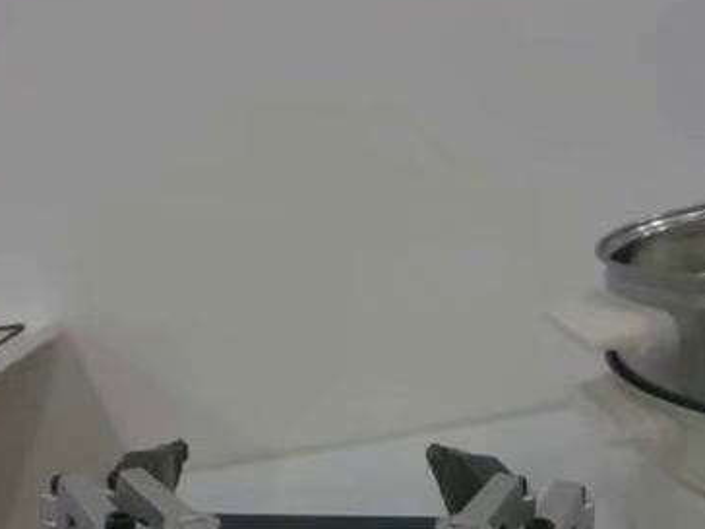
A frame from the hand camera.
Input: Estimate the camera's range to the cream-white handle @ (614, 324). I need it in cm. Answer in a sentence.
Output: The distance between the lens and the cream-white handle @ (614, 324) is 36.0 cm.
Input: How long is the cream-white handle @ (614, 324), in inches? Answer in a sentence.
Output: Along its longest axis, the cream-white handle @ (614, 324) measures 3.0 in.
